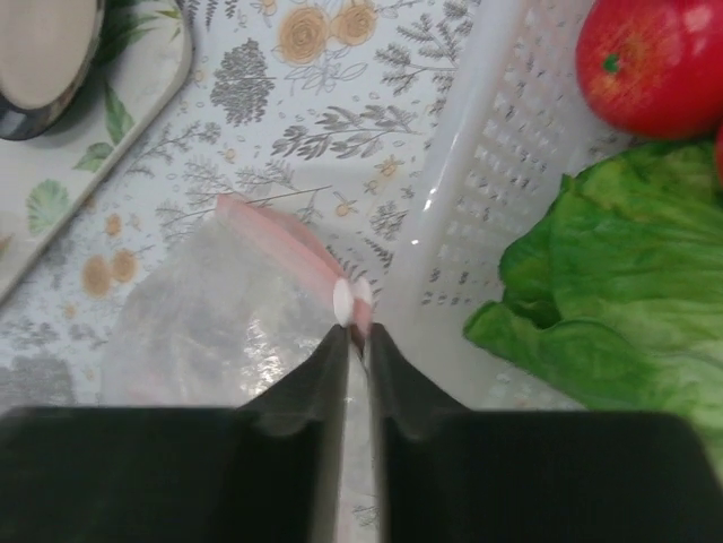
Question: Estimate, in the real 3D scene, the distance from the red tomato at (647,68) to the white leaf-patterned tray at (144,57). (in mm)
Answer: about 370 mm

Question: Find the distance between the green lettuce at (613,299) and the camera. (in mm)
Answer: about 147 mm

